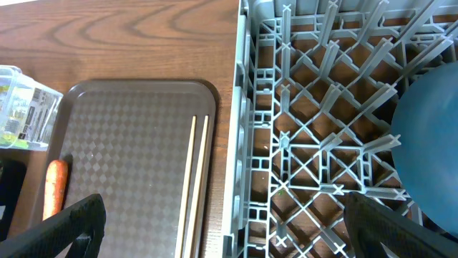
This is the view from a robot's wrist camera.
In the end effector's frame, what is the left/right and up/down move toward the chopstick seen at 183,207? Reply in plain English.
In the gripper frame, pointing the fingers straight at the chopstick seen at 183,207 calls for a shift of 2.6 inches left and 7.0 inches down.

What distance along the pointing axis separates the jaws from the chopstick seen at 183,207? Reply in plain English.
Counting only the direction the gripper points, the chopstick seen at 183,207 is ahead of the jaw tips by 7.5 inches.

